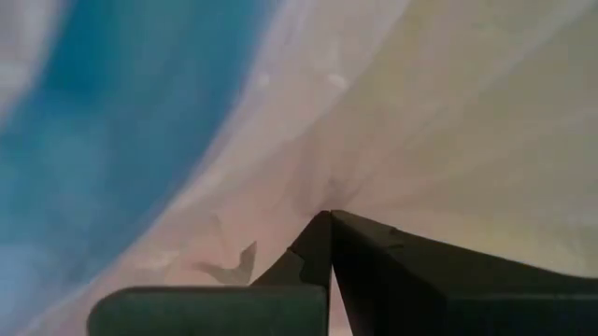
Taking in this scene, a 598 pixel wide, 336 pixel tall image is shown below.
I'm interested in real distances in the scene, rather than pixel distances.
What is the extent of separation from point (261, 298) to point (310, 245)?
42mm

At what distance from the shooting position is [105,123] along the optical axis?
176 mm

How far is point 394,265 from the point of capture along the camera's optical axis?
0.203 feet

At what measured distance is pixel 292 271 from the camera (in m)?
0.064

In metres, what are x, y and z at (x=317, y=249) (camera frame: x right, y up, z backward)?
(0.004, -0.020, -0.074)

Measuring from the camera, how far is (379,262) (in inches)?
2.62

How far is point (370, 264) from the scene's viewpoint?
6.6 cm

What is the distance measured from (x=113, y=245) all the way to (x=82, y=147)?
2.46 inches

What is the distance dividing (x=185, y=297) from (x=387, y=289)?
0.121ft

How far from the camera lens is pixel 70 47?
171mm

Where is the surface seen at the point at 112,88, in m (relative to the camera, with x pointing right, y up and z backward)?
(-0.109, 0.047, -0.174)

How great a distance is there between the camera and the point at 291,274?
6.3 cm

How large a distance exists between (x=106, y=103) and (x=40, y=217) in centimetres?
7.9

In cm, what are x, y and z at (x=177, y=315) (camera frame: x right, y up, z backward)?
(-1.5, -1.8, -3.6)

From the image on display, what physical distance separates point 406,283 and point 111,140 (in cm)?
18.2

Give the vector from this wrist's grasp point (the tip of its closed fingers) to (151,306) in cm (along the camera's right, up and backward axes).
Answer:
(-2.8, 0.2, 7.4)

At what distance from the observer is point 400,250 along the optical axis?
0.068 meters

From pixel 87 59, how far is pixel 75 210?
8.9 centimetres

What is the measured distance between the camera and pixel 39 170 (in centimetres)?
17.6
